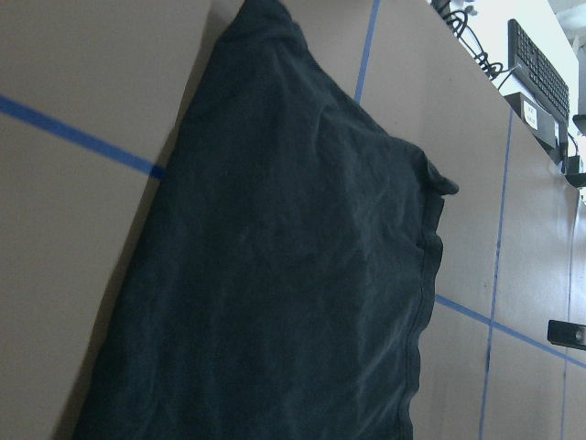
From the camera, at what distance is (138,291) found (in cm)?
28.0

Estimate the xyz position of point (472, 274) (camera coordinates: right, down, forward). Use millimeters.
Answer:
(267, 77, 634)

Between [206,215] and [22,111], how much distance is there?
132 mm

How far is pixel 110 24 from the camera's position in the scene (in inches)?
11.49

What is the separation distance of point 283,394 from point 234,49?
0.940ft

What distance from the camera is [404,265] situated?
1.623 feet

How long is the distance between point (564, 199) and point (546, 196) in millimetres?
123

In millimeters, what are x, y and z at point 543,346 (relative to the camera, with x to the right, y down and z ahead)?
(479, 237, 814)

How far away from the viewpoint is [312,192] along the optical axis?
38.9 cm

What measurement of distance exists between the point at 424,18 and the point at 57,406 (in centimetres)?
60.5

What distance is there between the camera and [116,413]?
0.267 m

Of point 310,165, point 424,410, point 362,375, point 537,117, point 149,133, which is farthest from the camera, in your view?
point 537,117

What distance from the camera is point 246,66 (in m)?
0.340

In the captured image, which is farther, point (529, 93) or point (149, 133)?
point (529, 93)

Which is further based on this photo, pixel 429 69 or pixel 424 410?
pixel 429 69

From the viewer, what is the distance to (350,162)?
0.420 meters

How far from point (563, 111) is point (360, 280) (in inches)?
46.73

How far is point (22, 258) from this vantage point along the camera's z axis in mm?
246

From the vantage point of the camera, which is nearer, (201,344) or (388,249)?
(201,344)

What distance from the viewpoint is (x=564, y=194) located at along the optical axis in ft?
3.146

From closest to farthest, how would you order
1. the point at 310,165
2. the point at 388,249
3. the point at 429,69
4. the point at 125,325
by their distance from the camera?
the point at 125,325, the point at 310,165, the point at 388,249, the point at 429,69

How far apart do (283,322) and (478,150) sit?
1.562 ft

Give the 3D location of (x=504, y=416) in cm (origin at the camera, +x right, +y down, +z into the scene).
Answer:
(33.9, 31.1, 68.1)
